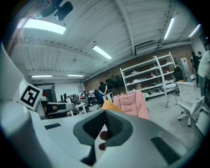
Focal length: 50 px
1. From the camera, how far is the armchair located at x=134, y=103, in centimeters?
90.0 centimeters
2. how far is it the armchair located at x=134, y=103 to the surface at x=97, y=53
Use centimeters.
259.1 centimeters
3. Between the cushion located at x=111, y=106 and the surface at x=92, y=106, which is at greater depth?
the surface at x=92, y=106
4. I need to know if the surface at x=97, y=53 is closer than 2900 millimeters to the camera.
yes
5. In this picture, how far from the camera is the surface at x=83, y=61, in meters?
2.543 meters
